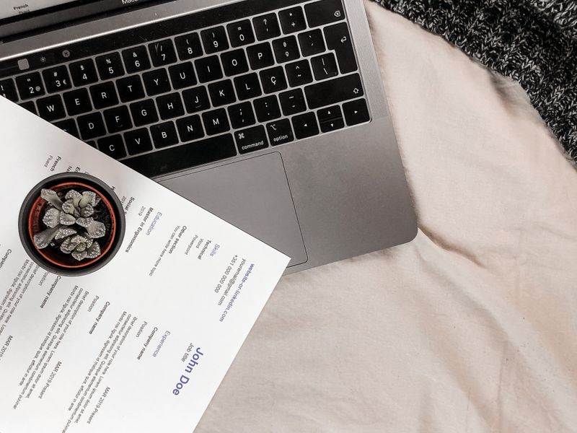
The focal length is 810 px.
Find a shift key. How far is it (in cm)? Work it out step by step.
Location: (334, 91)
Opposite edges: (306, 98), (361, 84)
Size in pixels = √((361 − 306)² + (98 − 84)²) = 57 px
Physical size ≈ 3.9 cm
Depth = focal length × physical size ÷ size in pixels = 810 × 3.9 ÷ 57 = 55.4 cm
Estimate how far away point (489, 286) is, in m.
0.608
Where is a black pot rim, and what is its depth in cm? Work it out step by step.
Location: (96, 186)
Opposite edges: (18, 231), (123, 213)
Size in pixels = √((123 − 18)² + (231 − 213)²) = 107 px
Physical size ≈ 6.9 cm
Depth = focal length × physical size ÷ size in pixels = 810 × 6.9 ÷ 107 = 52.2 cm
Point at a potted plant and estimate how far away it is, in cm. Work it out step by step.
Location: (71, 224)
Opposite edges: (19, 223), (124, 224)
Size in pixels = √((124 − 19)² + (224 − 223)²) = 105 px
Physical size ≈ 6.8 cm
Depth = focal length × physical size ÷ size in pixels = 810 × 6.8 ÷ 105 = 52.5 cm
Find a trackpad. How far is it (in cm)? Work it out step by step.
Location: (249, 200)
Opposite edges: (163, 180), (300, 229)
Size in pixels = √((300 − 163)² + (229 − 180)²) = 145 px
Physical size ≈ 10.2 cm
Depth = focal length × physical size ÷ size in pixels = 810 × 10.2 ÷ 145 = 57.0 cm
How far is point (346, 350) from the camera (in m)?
0.604
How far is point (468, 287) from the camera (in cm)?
60.4
